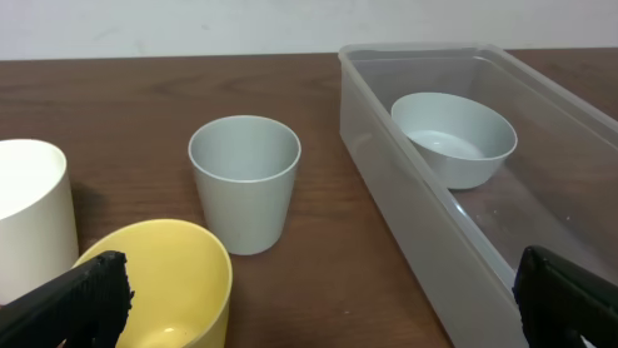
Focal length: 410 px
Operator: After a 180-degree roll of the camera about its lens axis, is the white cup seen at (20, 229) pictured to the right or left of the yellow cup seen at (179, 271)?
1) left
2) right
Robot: 2)
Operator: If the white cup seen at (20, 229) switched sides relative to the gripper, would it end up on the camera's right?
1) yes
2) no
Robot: 1)
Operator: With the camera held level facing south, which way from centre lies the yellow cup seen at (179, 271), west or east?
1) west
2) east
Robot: 2)
